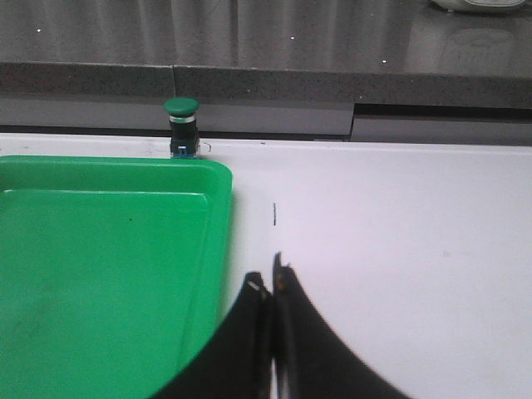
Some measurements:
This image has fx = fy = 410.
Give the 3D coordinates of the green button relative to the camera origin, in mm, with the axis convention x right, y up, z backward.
(-91, 90, -440)

